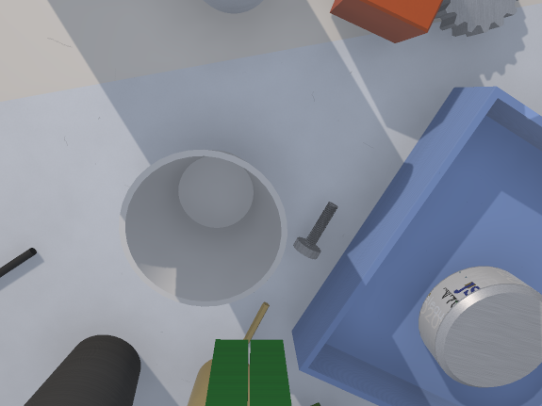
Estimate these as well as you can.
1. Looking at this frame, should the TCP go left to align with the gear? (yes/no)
no
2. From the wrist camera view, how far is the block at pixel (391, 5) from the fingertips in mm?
176 mm
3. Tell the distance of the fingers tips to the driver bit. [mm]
150 mm
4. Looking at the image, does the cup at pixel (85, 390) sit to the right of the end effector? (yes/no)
no
